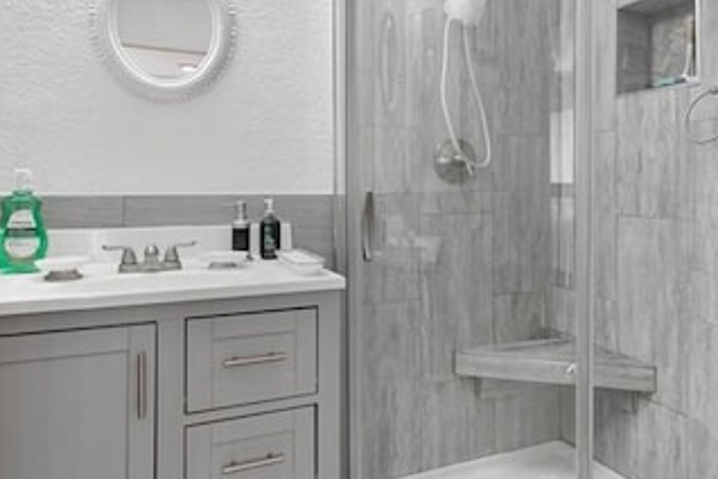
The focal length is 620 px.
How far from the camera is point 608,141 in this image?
141cm

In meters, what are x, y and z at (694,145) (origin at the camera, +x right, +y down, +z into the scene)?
(0.82, -0.23, 1.41)

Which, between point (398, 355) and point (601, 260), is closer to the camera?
point (601, 260)

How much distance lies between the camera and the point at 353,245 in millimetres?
1848

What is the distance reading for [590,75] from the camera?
54.6 inches

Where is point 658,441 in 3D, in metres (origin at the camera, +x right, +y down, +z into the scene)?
(0.77, 0.51, 1.55)

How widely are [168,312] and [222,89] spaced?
0.83 m

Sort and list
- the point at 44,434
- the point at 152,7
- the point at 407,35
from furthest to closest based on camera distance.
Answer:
the point at 152,7 > the point at 407,35 > the point at 44,434

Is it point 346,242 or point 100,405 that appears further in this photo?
point 346,242

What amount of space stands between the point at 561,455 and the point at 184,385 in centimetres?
90

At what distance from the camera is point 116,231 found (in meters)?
1.87

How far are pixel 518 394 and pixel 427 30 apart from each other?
966 mm

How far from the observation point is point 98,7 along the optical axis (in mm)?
1822

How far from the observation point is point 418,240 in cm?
164

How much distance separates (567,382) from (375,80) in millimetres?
935

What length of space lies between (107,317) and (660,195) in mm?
1262

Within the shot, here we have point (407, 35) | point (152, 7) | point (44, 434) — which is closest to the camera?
point (44, 434)

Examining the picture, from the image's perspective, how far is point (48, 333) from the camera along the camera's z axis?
4.37 feet

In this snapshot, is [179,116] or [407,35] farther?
[179,116]

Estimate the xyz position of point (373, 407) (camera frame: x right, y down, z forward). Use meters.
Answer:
(0.06, 0.46, 1.80)

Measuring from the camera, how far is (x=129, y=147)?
189 cm

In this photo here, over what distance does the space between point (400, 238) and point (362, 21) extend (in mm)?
638

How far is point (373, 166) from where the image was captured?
1743 mm
